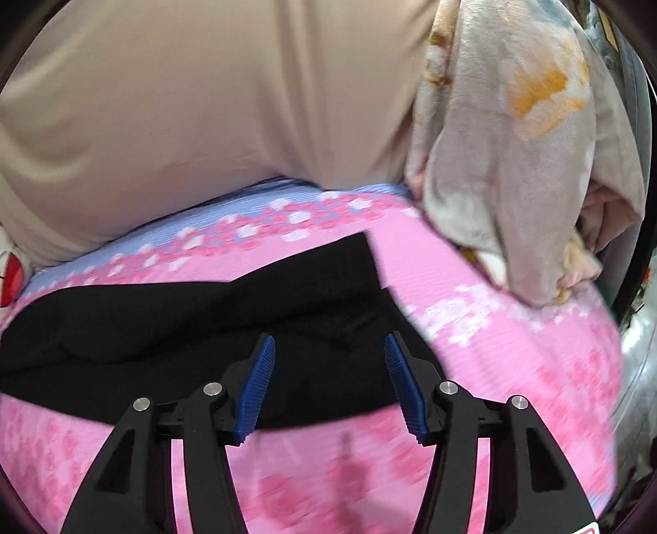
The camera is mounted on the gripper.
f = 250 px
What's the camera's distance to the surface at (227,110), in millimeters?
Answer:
315
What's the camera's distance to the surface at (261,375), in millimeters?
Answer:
94
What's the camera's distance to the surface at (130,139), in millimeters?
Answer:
275
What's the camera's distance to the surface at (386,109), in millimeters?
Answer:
352
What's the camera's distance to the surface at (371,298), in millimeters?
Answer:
228
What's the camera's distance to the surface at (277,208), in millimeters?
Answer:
427
